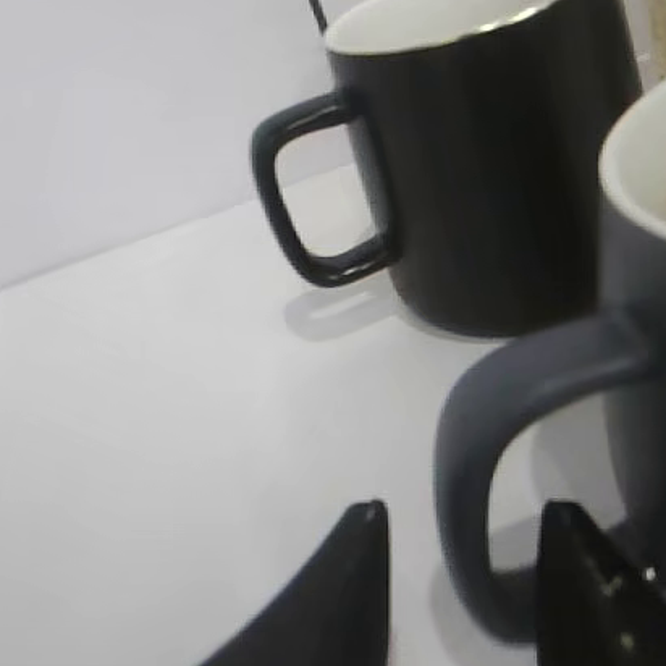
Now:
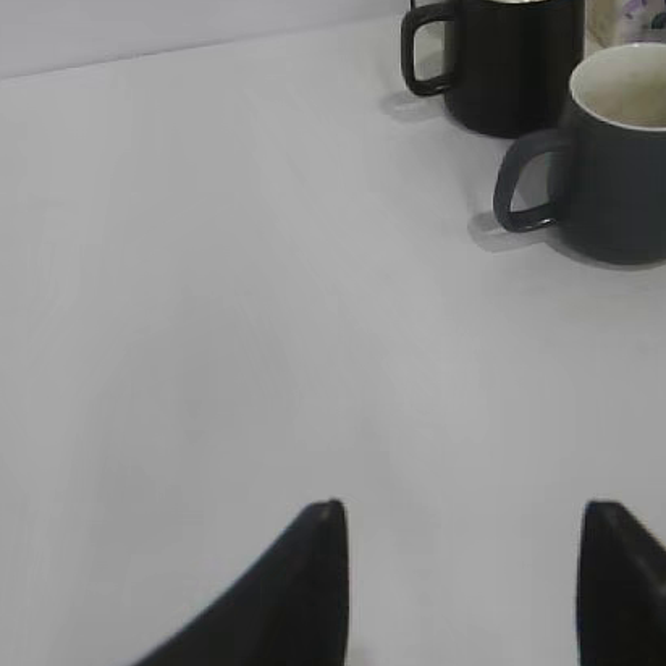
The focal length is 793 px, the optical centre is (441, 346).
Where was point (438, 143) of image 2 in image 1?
[384, 369]
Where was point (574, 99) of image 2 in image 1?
[628, 213]
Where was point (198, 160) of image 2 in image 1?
out of view
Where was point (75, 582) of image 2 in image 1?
out of view
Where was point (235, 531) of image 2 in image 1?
out of view
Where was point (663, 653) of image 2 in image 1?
on the gripper
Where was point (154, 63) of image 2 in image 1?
out of view
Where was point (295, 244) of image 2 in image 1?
out of view
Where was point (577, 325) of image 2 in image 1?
out of view
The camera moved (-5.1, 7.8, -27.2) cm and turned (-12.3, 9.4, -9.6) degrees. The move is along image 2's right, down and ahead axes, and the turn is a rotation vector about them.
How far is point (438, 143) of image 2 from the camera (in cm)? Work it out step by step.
Same point in image 1: (384, 369)
Lens distortion: small
Without the rotation = (384, 369) rotated by (12.3, -9.4, 9.6) degrees = (260, 174)
Parallax in x = 260 - 438 = -178 px
Pixels from centre = 260 - 441 = -181 px
Depth = (focal length * move right - pixels from centre * move ahead) / parallax = (793 * (-5.1) - (-181) * (-27.2)) / (-178) = (-4044.3 - 4923.2) / (-178) = -8967.5 / (-178) = 50.4 cm
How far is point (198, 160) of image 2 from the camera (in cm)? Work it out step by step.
Same point in image 1: out of view, so can't triangulate
Estimated depth ~ 49.9 cm
